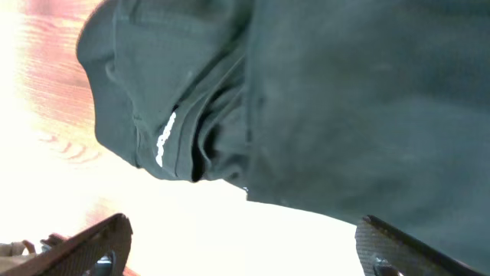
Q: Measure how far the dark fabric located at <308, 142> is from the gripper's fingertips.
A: 9.2 centimetres
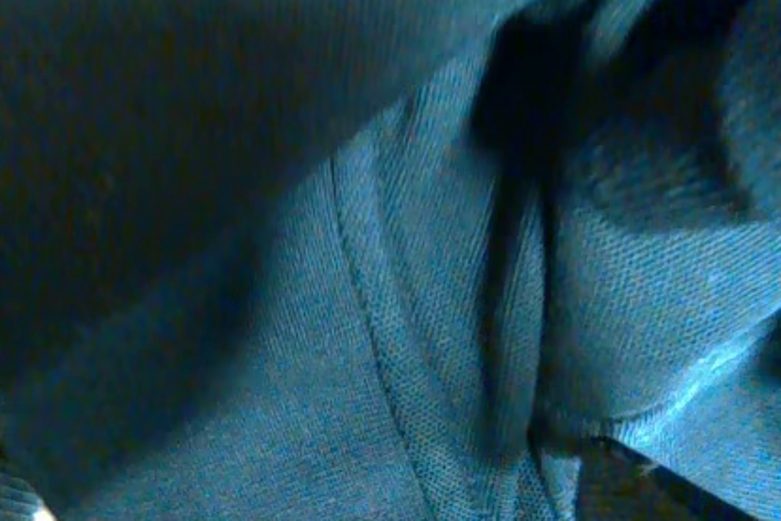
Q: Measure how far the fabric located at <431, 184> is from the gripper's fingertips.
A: 4.7 centimetres
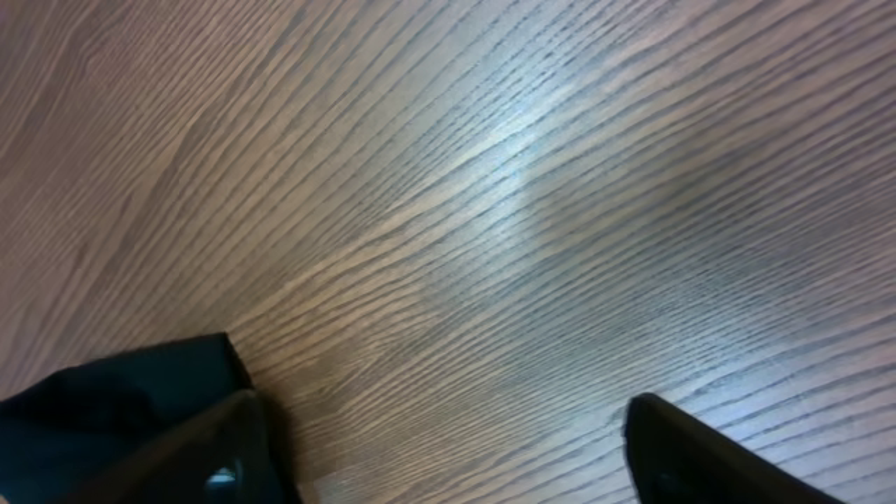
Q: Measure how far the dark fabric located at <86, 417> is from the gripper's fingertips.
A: 38.6 centimetres
